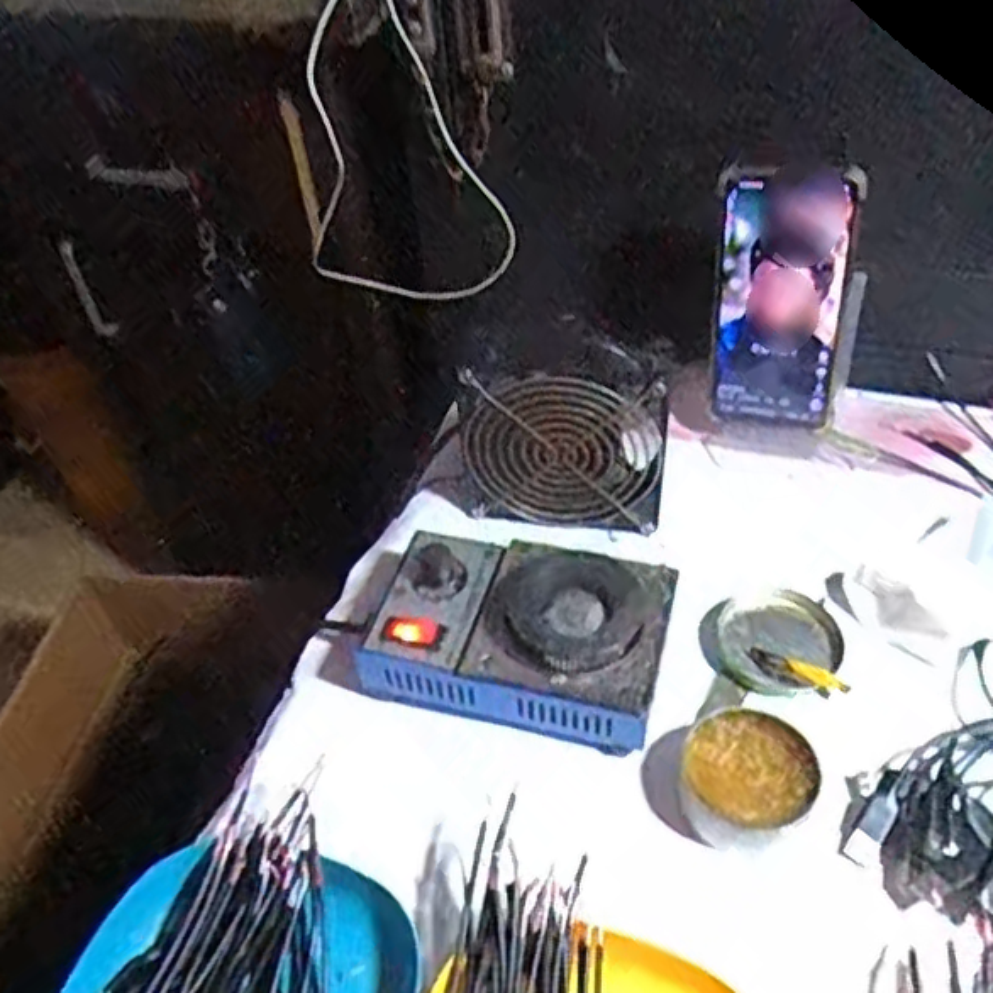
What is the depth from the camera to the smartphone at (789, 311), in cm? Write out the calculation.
Opposite edges: (794, 167), (783, 423)
Real size across the view ~ 15.5 cm
Apparent size = sqrt((794 - 783)**2 + (423 - 167)**2) = 256 px
Focal length ~ 950 px
Distance = focal length * real size / apparent size = 950 * 15.5 / 256 = 57.5 cm
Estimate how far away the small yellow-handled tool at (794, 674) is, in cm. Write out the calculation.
Opposite edges: (748, 653), (849, 690)
Real size across the view ~ 5.6 cm
Apparent size = sqrt((849 - 748)**2 + (690 - 653)**2) = 108 px
Distance = focal length * real size / apparent size = 950 * 5.6 / 108 = 49.3 cm
